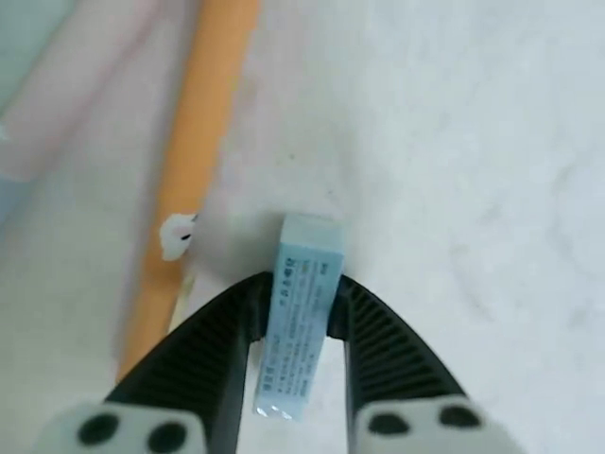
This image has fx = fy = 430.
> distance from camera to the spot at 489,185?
12.8 centimeters
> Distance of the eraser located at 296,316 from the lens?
12.5 centimeters
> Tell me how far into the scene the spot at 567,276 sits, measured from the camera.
14.0 centimeters
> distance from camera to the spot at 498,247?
13.7 centimeters
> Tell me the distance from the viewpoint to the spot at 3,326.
15.1 centimeters
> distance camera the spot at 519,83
11.6 centimeters
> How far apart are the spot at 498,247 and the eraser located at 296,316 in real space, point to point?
6.8 centimeters
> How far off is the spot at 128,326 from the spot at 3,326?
4.4 centimeters
